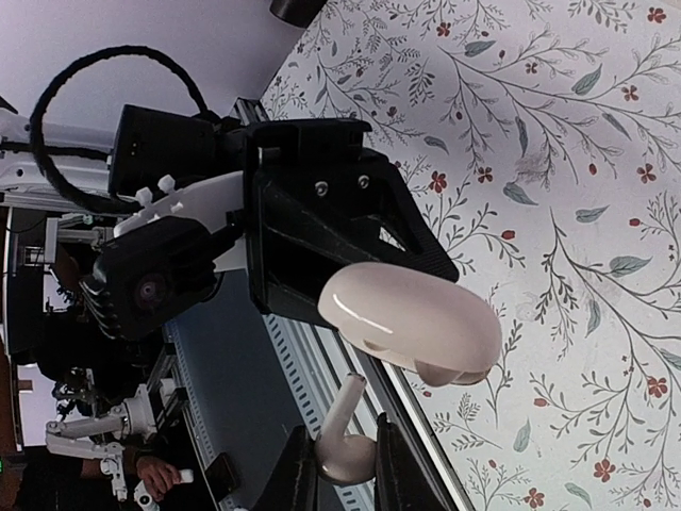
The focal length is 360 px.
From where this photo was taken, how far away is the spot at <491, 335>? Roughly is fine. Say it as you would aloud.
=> eight centimetres
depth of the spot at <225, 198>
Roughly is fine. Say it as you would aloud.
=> sixteen centimetres
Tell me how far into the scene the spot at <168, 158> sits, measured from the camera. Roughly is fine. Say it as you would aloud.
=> nineteen centimetres
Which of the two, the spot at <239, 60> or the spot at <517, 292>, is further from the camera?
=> the spot at <239, 60>
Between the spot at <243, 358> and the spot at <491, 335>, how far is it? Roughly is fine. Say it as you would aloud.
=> fifty-one centimetres
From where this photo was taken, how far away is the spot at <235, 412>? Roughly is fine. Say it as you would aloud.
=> fifty-four centimetres
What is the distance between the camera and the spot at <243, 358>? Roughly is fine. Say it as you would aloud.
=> fifty-three centimetres
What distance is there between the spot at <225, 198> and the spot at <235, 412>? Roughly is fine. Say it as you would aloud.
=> forty-nine centimetres
